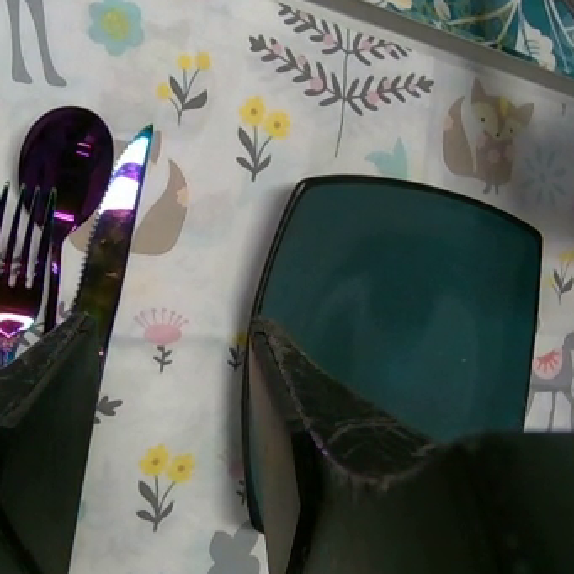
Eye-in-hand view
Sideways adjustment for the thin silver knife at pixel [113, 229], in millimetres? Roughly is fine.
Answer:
left 32 mm
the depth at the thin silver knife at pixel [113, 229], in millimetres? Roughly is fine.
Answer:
296 mm
